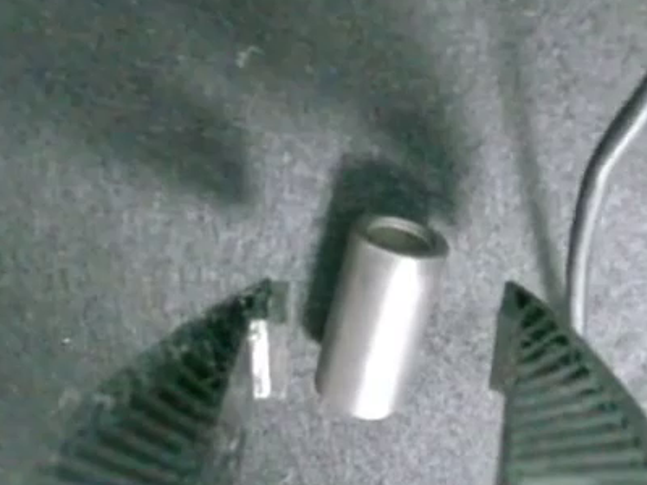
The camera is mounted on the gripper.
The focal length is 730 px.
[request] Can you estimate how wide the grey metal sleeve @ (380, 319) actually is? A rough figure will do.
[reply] The grey metal sleeve @ (380, 319): about 2 cm.
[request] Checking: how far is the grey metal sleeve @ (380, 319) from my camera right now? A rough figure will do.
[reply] The grey metal sleeve @ (380, 319) sits about 17 cm away.
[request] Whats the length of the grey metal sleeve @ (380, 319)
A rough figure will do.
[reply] My estimate is 5 cm.
